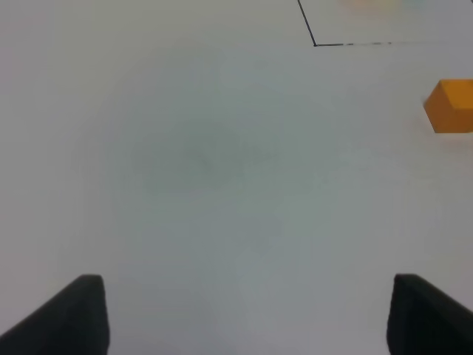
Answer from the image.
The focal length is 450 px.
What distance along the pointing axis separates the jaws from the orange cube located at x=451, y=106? 32.2 cm
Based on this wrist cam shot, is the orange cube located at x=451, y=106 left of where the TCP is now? no
